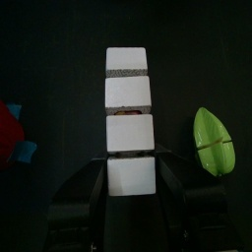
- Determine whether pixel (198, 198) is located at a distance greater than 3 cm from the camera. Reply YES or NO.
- YES
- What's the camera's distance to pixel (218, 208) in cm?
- Roughly 7.3 cm.
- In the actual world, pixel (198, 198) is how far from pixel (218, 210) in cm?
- Just about 1.1 cm.
